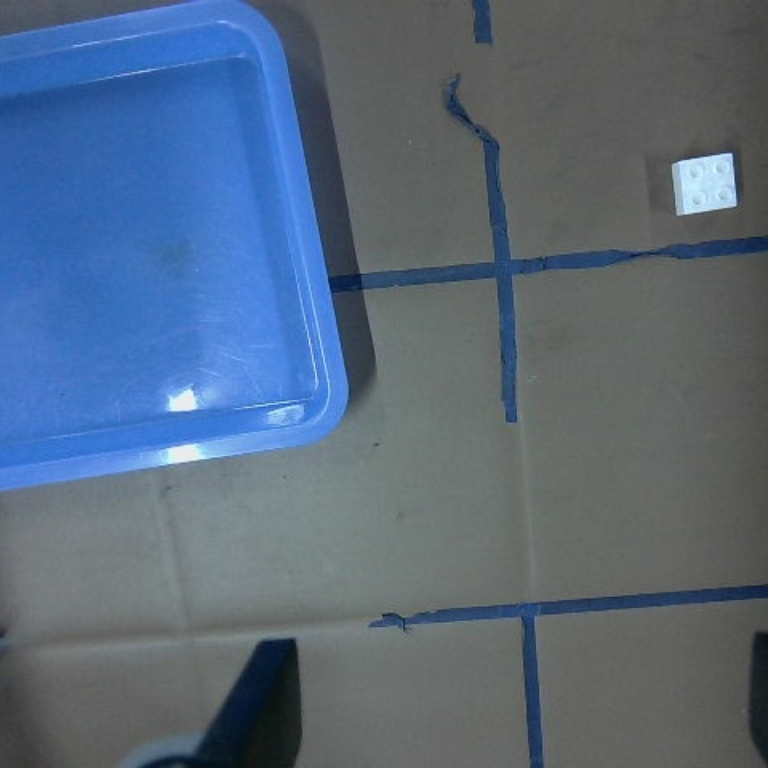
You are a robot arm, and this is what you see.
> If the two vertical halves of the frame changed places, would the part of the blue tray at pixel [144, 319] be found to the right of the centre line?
yes
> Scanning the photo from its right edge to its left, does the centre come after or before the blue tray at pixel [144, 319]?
before
